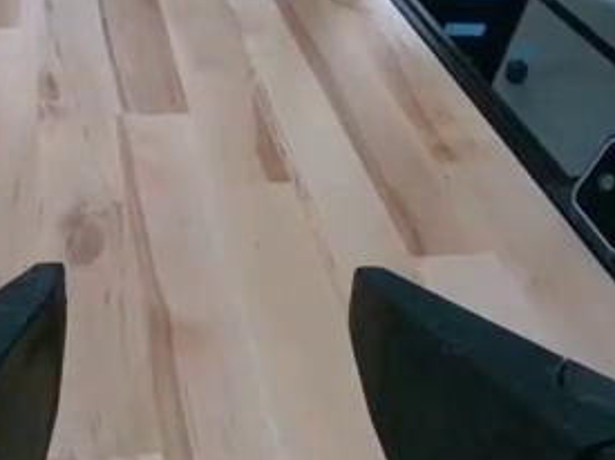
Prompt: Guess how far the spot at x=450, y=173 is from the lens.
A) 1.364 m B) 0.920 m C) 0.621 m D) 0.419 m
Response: D

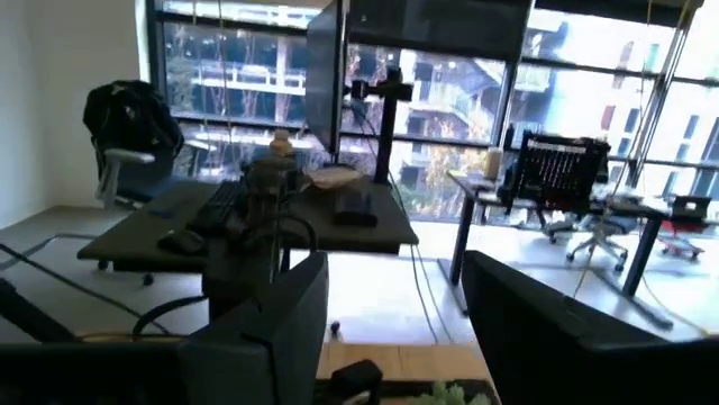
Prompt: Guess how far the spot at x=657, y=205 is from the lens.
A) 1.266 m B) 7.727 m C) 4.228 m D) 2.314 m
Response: D

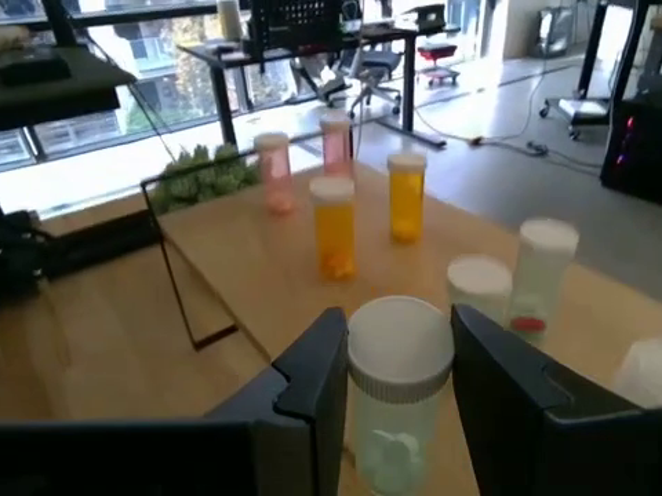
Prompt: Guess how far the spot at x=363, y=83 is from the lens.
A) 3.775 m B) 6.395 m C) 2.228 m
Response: A

